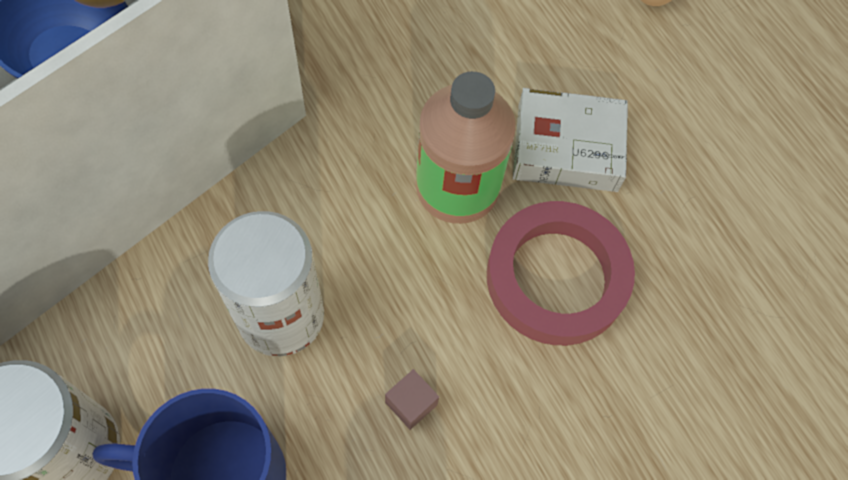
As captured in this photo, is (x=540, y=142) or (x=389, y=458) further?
(x=540, y=142)

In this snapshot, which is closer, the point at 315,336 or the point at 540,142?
the point at 315,336

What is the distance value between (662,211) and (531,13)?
221 millimetres

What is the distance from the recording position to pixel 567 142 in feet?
2.298

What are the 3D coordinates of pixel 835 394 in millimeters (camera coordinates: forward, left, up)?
(653, -312, -117)

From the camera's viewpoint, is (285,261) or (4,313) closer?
(285,261)

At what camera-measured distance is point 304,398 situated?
63.7 centimetres

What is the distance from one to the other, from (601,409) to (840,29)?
0.434 m

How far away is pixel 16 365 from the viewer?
0.527 metres

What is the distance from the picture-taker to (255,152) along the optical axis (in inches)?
28.17

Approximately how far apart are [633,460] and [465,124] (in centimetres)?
27.2

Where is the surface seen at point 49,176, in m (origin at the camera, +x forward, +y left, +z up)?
(0.546, 0.237, 0.040)

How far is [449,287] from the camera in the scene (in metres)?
0.676

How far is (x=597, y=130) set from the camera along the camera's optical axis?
27.80 inches

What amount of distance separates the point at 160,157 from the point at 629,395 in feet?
1.271

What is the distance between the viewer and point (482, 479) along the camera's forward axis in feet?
2.028

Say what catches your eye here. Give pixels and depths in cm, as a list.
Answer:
- mug (200, 442): 61.7 cm
- cube (411, 399): 61.1 cm

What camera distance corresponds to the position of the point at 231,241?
553mm
